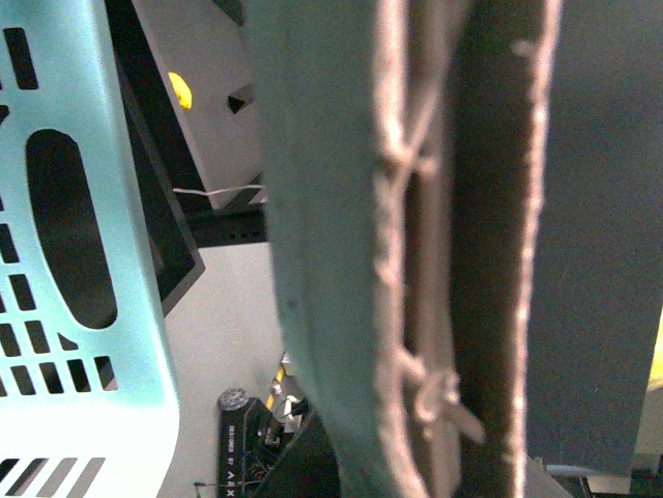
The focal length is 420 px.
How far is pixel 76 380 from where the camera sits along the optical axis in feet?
0.754

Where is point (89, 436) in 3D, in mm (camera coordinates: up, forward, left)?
(-102, 232, 137)

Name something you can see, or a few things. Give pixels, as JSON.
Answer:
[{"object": "white zip tie", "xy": [430, 389]}]

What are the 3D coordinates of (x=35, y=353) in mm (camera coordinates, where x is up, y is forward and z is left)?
(-52, 218, 158)

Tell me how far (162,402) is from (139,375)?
0.064ft

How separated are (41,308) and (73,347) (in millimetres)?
25

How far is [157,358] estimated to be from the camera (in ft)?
0.717

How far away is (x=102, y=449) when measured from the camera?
229 millimetres

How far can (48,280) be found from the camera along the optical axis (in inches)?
8.02

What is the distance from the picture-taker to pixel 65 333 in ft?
0.704

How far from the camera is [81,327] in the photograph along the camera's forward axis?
0.214 m

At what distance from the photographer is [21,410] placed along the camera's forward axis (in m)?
0.246

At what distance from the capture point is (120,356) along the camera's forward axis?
218mm
